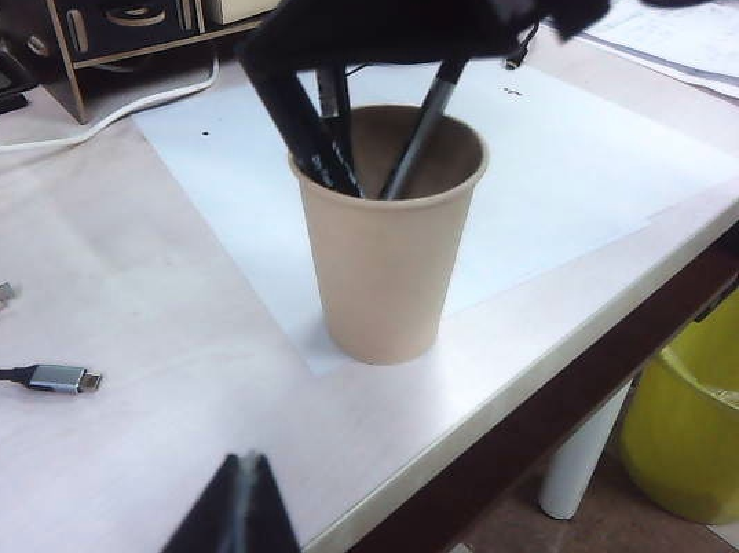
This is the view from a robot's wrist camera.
**Question:** Do we move right or left to line up with the white paper sheet at 581,168?
**Answer:** Right

**Question:** Do we move right or left to line up with the paper cup at 386,255?
**Answer:** Right

**Question:** fingertips to the white paper sheet at 581,168, forward component along the gripper's axis only (inches)?
**Answer:** ~11.6 inches

